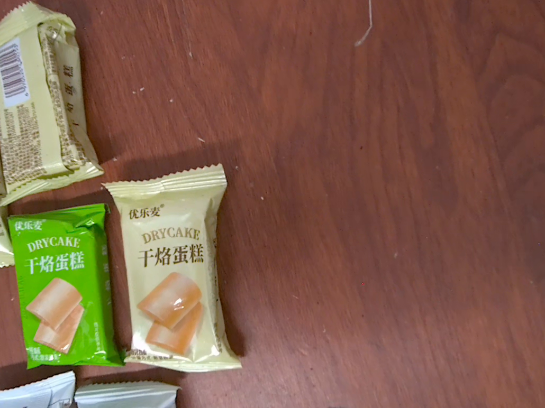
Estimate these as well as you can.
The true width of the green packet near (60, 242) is 1.7 inches.
